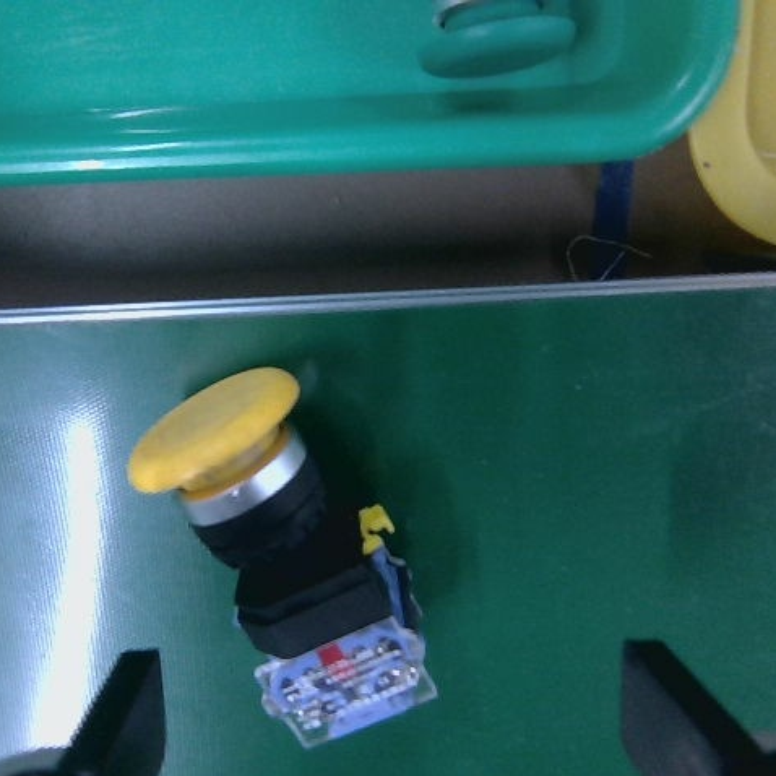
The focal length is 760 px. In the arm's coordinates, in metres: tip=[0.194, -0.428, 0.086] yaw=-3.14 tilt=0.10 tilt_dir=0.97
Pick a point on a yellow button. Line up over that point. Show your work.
Yellow button: at (224, 426)
Spot straight below the gripper: (386, 649)
Gap right in the image ≈ -0.032 m
Gap up in the image ≈ 0.051 m
Image right, in the arm's axes = (cos(yaw), sin(yaw)) = (cos(-3.14), sin(-3.14)) = (-1.000, -0.002)
Image up, in the arm's axes = (-sin(yaw), cos(yaw)) = (0.002, -1.000)
Move = gap right × image right + gap up × image up = -0.032 × (-1.000, -0.002) + 0.051 × (0.002, -1.000) = (0.032, -0.051) m
New position = tip + move = (0.194, -0.428) + (0.032, -0.051) = (0.226, -0.479) m
Length of the move = √(0.032² + (-0.051)²) = 0.060 m
Lined up before the move (within 0.02 m)? 0.060 ≥ 0.02, so no
